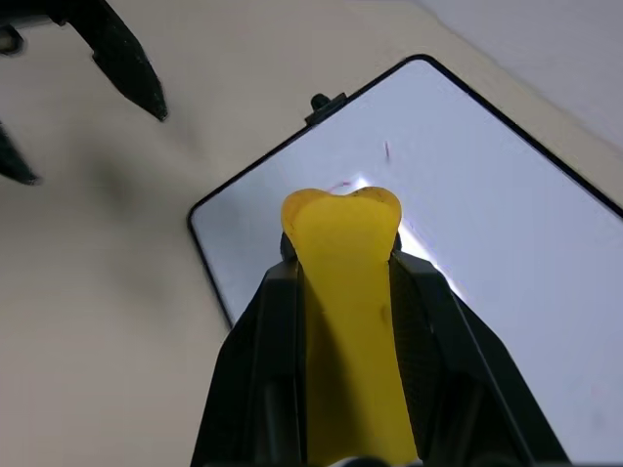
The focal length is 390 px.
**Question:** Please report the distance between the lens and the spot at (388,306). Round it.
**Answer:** I'd estimate 9 centimetres.

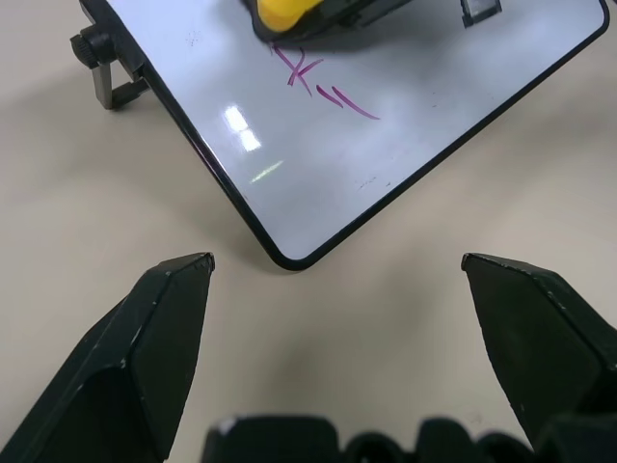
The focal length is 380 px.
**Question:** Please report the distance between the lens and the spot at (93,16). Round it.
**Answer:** I'd estimate 14 centimetres.

